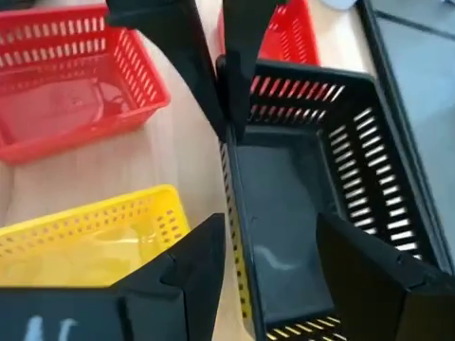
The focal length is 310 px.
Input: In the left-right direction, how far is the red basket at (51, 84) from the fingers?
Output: Left by 18.8cm.
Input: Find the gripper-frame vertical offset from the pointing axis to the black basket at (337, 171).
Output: Down by 2.9cm.
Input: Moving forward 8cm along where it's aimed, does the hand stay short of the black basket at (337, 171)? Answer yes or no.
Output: Yes.
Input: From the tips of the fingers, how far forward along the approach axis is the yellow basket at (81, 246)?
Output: Approx. 12.3cm.
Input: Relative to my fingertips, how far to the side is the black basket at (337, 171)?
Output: Right by 6.8cm.
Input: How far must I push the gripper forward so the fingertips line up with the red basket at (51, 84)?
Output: Approx. 20.3cm.
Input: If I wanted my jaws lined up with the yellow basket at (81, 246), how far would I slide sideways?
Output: Left by 14.4cm.
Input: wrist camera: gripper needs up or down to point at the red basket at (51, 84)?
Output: Up.
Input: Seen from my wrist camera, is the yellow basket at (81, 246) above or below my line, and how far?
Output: Down by 9.3cm.
